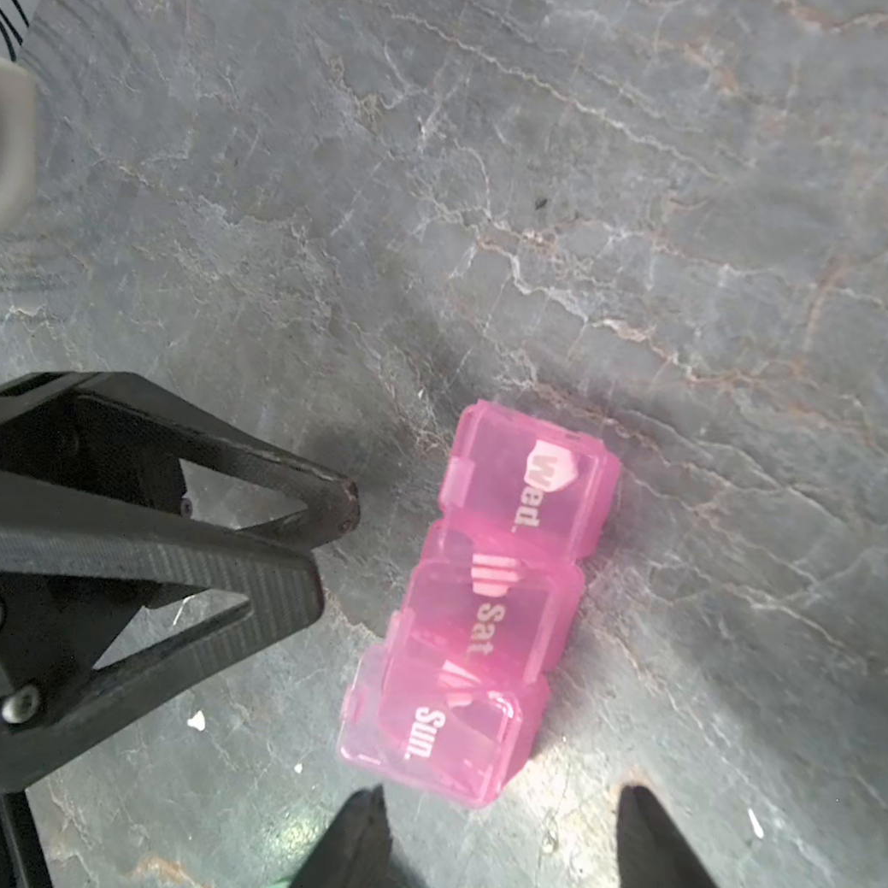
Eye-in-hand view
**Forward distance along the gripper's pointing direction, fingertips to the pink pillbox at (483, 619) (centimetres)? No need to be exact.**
5

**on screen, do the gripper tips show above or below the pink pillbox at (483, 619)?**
below

